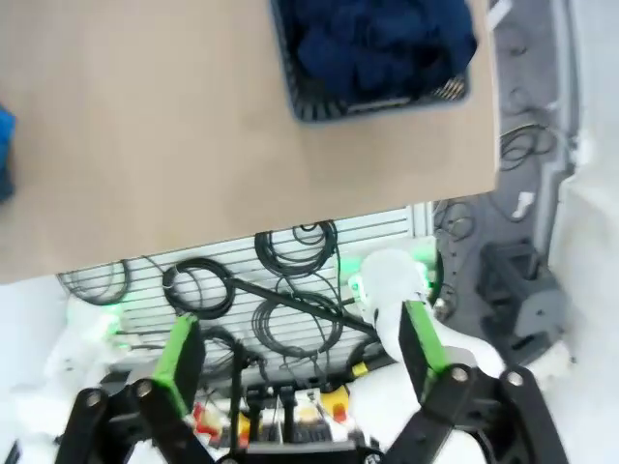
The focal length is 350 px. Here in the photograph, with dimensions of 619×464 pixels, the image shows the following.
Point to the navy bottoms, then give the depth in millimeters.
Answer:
(382, 39), 283 millimeters

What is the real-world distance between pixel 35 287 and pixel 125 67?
81.3 centimetres

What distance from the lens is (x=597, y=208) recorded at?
3.849 ft

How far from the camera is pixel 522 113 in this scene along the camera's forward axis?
1.328 m

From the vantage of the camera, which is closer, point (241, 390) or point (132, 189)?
point (132, 189)

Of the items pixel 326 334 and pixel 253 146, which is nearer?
pixel 253 146

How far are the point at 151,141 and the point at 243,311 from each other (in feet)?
1.644

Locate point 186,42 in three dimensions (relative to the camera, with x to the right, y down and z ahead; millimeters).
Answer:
(-181, -291, 436)

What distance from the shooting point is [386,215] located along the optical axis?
2.458ft

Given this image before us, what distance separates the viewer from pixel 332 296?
0.846 m

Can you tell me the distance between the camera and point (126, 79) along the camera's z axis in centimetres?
45.5

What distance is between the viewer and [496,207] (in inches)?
61.93

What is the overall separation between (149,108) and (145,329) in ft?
2.102

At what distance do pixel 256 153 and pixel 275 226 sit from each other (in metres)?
0.131

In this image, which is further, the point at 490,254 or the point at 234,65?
the point at 490,254

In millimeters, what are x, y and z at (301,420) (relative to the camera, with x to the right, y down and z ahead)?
(-24, 505, 898)

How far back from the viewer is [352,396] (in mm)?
909

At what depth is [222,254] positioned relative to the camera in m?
0.783
